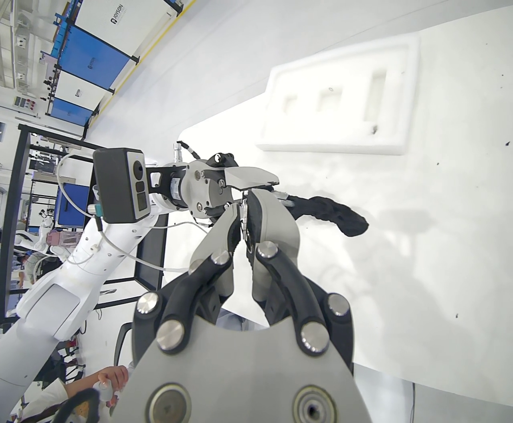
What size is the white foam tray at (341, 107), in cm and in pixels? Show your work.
Actual size ~ 31.6 cm
Edge pixels: (265, 89), (415, 94)
Apparent size = sqrt((415 - 265)**2 + (94 - 89)**2) = 150 px
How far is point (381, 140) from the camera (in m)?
0.310
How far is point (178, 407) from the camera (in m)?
0.043
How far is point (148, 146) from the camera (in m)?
2.274
